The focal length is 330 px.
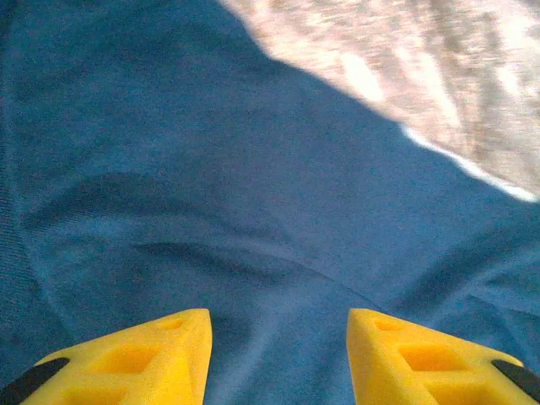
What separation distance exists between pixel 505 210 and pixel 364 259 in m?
0.151

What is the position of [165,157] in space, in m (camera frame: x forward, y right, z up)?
(0.141, -0.046, 0.020)

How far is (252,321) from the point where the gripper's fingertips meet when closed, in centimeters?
7.7

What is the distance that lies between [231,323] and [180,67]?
11.9cm

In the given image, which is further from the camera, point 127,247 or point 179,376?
point 127,247

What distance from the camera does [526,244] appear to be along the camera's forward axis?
26.6cm

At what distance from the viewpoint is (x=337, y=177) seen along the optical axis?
7.28 inches

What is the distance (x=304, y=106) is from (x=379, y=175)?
0.212 feet

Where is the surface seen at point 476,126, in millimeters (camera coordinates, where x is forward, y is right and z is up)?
(242, 149, 57)

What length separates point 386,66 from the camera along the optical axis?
7.76 inches

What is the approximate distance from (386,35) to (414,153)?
74 mm

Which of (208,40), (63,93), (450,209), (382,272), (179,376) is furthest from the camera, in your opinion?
(450,209)

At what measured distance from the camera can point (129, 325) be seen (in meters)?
0.137

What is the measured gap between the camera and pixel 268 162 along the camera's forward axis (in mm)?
165

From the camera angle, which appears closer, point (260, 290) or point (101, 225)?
point (101, 225)

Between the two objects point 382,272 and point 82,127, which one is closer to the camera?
point 82,127

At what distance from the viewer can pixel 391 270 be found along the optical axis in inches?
8.26

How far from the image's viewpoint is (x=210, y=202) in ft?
0.498

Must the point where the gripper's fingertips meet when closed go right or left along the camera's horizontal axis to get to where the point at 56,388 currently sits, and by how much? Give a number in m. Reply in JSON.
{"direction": "left", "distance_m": 0.038}

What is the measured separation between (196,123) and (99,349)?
0.103 meters

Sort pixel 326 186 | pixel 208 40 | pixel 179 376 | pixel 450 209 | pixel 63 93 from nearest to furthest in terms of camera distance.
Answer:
pixel 179 376 → pixel 63 93 → pixel 208 40 → pixel 326 186 → pixel 450 209

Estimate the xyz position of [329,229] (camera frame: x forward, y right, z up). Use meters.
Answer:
(0.185, 0.031, -0.015)

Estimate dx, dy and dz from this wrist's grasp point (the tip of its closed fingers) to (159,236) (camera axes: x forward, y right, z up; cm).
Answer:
(4.9, -5.0, 2.1)

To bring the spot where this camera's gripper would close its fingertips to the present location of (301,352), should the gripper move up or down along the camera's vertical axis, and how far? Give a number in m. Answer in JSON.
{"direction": "down", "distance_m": 0.047}

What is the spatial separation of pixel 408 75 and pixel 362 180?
7.6 centimetres

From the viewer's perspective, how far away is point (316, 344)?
0.608 ft

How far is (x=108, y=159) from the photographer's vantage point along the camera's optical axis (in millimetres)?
130
